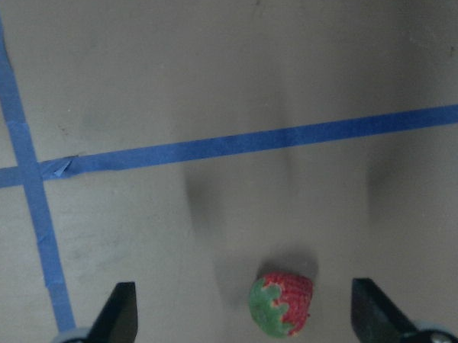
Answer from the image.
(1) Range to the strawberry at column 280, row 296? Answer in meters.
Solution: 0.174 m
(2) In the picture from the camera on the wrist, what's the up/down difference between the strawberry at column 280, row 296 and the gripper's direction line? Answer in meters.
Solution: 0.011 m down
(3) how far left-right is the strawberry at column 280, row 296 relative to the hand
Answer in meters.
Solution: 0.020 m right
